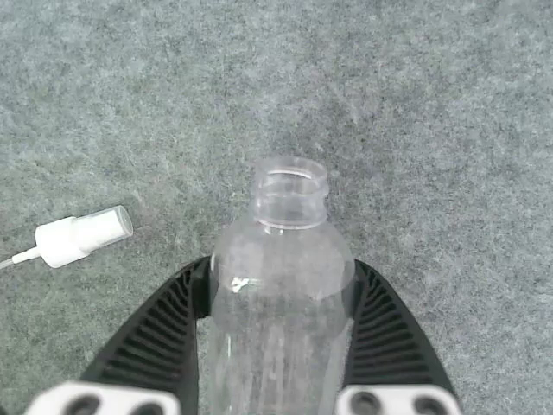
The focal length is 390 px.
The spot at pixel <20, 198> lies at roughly 21.7 cm from the camera.
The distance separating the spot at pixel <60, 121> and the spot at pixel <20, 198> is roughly 4.8 cm.
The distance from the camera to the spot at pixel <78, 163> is 22.0 cm.
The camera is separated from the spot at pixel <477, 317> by 21.6 cm.
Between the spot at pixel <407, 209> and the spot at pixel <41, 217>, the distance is 20.5 cm.
